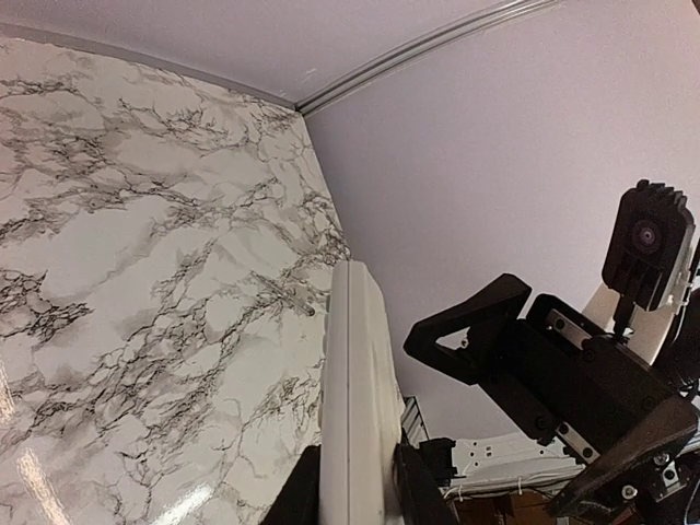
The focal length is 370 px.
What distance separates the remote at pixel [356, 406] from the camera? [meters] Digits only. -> 0.087
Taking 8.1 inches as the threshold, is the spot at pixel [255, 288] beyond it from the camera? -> Yes
